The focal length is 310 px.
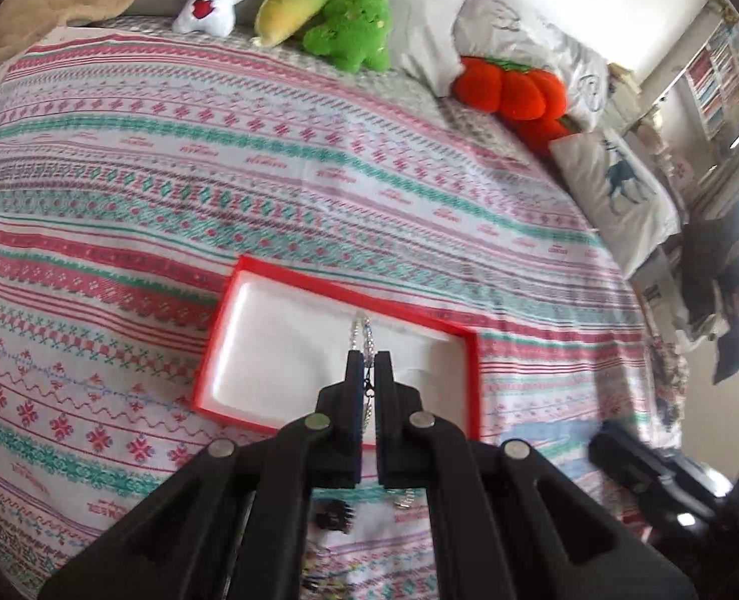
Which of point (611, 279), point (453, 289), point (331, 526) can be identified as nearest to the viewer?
point (331, 526)

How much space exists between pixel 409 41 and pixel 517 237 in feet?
1.513

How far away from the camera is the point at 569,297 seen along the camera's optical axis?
0.411 meters

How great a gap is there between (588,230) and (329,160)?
42.4 cm

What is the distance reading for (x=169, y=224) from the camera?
0.190m

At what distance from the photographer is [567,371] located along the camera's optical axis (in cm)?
34.9

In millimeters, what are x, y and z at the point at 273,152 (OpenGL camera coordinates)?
(-96, 146, -272)

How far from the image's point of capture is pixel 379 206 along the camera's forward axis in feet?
1.016

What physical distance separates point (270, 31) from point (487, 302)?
52.4 cm

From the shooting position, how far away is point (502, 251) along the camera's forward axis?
1.261 ft

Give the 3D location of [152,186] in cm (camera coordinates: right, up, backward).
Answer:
(-17.5, 8.9, -19.0)

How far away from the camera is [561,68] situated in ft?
2.023

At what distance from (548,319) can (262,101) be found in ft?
1.481

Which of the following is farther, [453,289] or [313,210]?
[453,289]

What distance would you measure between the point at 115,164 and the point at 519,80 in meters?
0.798

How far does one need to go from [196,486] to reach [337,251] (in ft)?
0.677

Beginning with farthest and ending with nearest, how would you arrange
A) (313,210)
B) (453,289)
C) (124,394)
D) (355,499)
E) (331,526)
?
(453,289) → (313,210) → (355,499) → (331,526) → (124,394)

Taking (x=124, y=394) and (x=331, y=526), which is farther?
(x=331, y=526)

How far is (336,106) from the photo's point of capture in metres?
0.307

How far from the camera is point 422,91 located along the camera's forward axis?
56.7cm

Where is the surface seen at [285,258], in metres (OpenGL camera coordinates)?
(-0.064, 0.032, -0.230)

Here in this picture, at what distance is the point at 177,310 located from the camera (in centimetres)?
18.2

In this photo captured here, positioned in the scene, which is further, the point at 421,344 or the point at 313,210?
the point at 313,210
